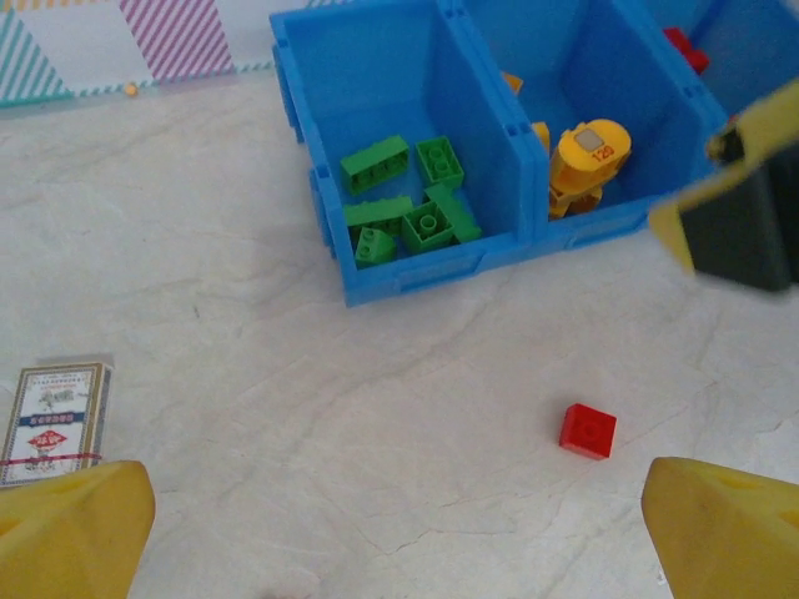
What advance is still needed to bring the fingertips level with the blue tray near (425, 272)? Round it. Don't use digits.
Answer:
eleven inches
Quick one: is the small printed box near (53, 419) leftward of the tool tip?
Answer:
yes
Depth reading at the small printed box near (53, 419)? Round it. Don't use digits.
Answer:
fourteen inches
